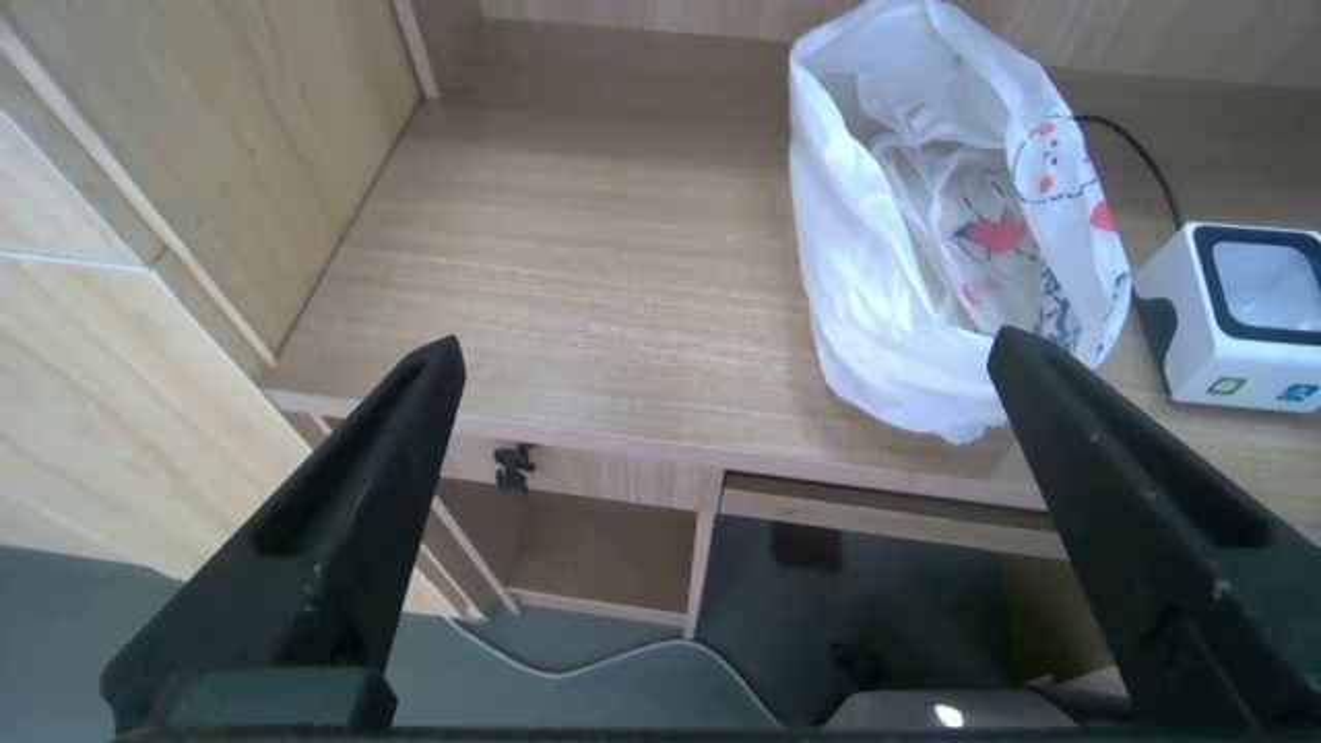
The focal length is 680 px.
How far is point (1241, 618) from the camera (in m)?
0.074
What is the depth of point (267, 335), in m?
0.449
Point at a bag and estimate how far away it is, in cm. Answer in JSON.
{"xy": [950, 228], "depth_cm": 52.4}
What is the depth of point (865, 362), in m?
0.396
